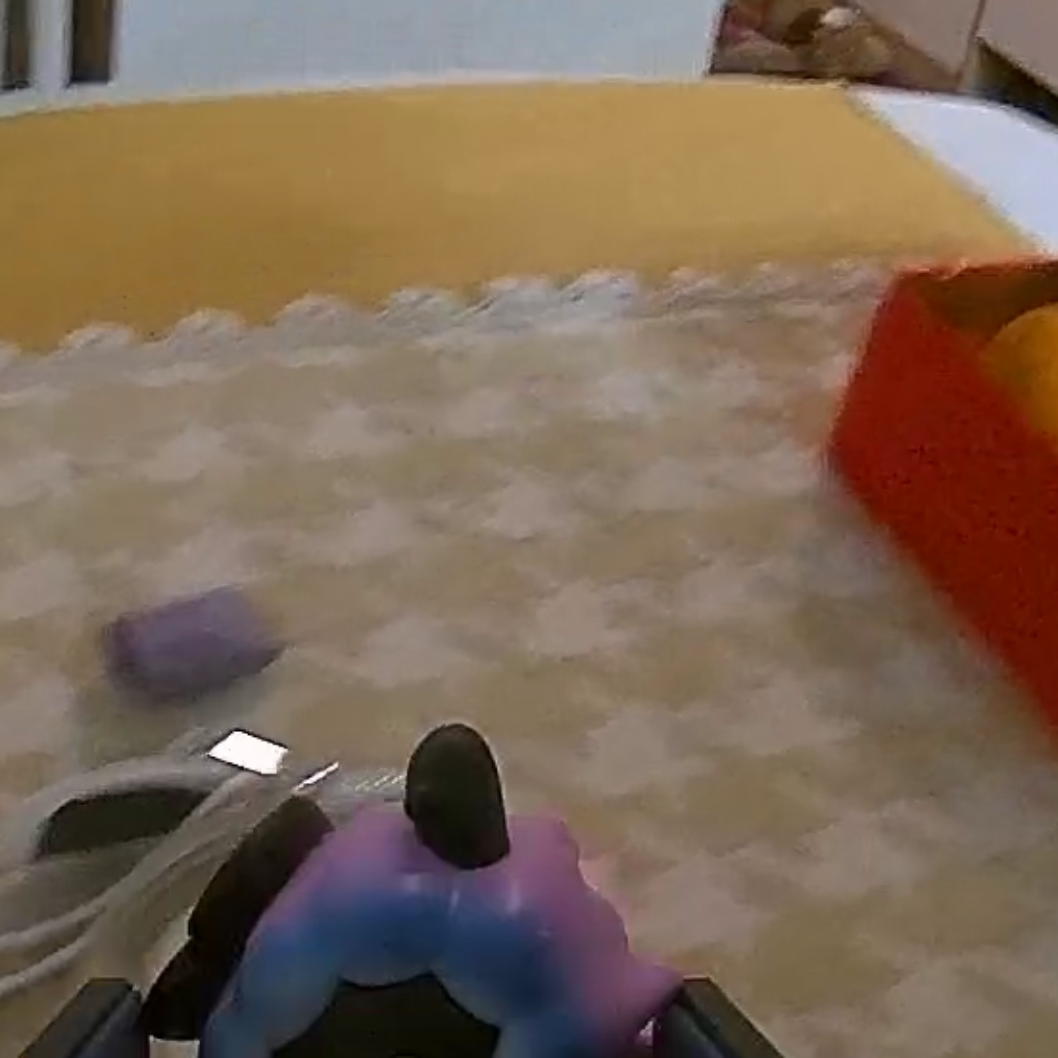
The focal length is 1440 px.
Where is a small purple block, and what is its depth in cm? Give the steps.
Location: (196, 646)
Edges: (108, 670), (269, 626)
Span in pixels = √((269 - 108)² + (670 - 626)²) = 167 px
True span ≈ 3.9 cm
Depth = focal length · true span / span in pixels = 1440 · 3.9 / 167 = 33.6 cm
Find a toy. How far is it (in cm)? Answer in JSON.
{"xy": [409, 993], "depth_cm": 13.5}
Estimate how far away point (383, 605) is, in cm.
35.8
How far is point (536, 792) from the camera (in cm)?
32.2
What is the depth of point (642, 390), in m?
0.44
